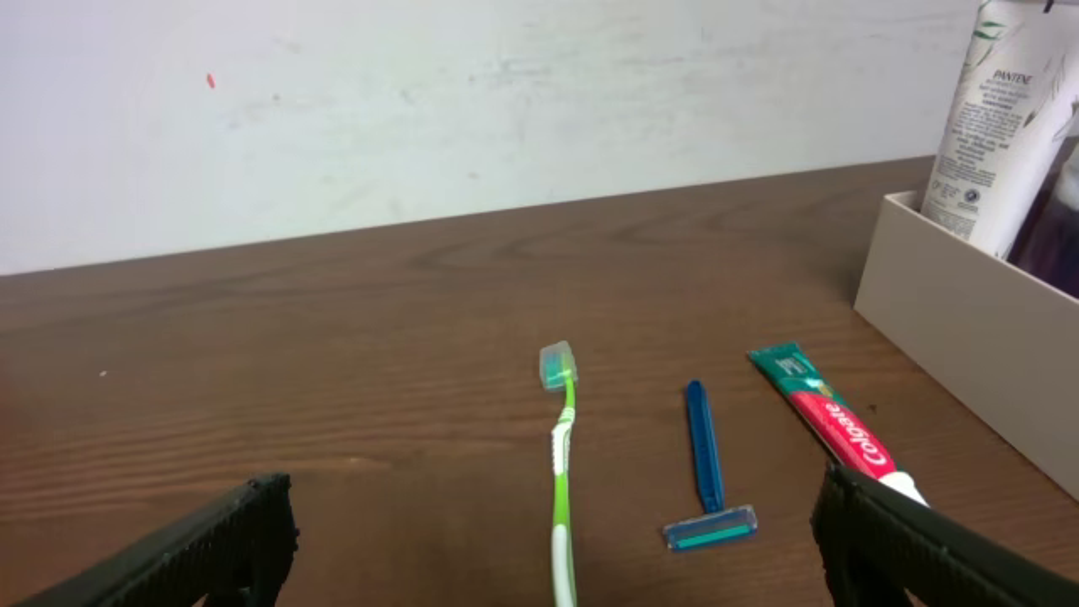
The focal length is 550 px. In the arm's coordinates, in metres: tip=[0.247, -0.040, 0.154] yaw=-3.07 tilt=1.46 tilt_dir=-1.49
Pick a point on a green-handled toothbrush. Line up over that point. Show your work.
Green-handled toothbrush: at (557, 354)
Going straight down, the gripper lands: below the picture
Offset right in the picture ≈ 0.001 m
Offset up in the picture ≈ 0.237 m
Picture right, in the arm's axes = (cos(yaw), sin(yaw)) = (cos(-3.07), sin(-3.07)) = (-0.997, -0.072)
Picture up, in the arm's axes = (-sin(yaw), cos(yaw)) = (0.072, -0.997)
Move = offset right × picture right + offset up × picture up = 0.001 × (-0.997, -0.072) + 0.237 × (0.072, -0.997) = (0.016, -0.236) m
Goal = tip + move = (0.247, -0.040) + (0.016, -0.236) = (0.263, -0.276) m
Distance to move = √(0.016² + (-0.236)²) = 0.237 m
Lined up before the move (within 0.02 m)? 0.237 ≥ 0.02, so no
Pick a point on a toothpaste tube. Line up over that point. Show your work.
Toothpaste tube: at (855, 449)
Going straight down, the gripper lands: below the picture
Offset right in the picture ≈ 0.153 m
Offset up in the picture ≈ 0.135 m
Picture right, in the arm's axes = (cos(yaw), sin(yaw)) = (cos(-3.07), sin(-3.07)) = (-0.997, -0.072)
Picture up, in the arm's axes = (-sin(yaw), cos(yaw)) = (0.072, -0.997)
Move = offset right × picture right + offset up × picture up = 0.153 × (-0.997, -0.072) + 0.135 × (0.072, -0.997) = (-0.143, -0.146) m
Goal = tip + move = (0.247, -0.040) + (-0.143, -0.146) = (0.104, -0.186) m
Distance to move = √((-0.143)² + (-0.146)²) = 0.204 m
Lined up before the move (within 0.02 m)? 0.204 ≥ 0.02, so no
